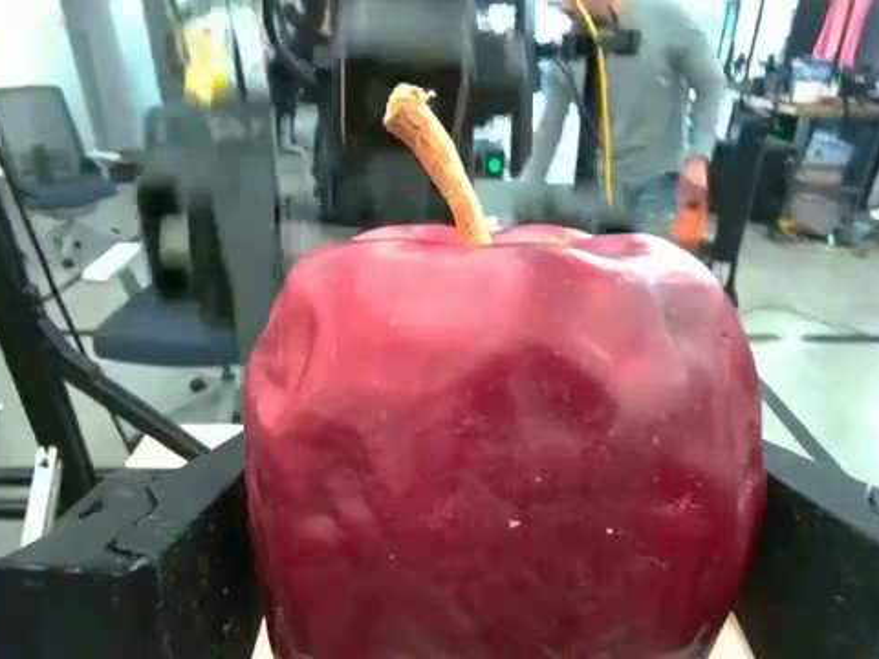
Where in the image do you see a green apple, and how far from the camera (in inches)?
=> I don't see the green apple anywhere in the frame.
